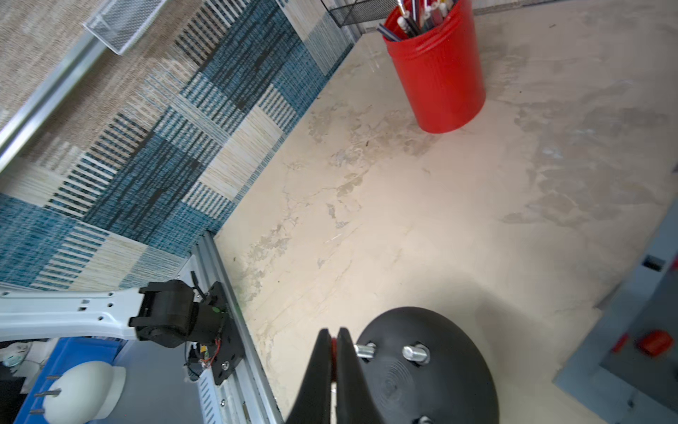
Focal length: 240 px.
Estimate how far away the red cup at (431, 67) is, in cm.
30.7
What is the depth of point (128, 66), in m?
0.499
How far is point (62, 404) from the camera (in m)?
0.506
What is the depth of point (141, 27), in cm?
42.2
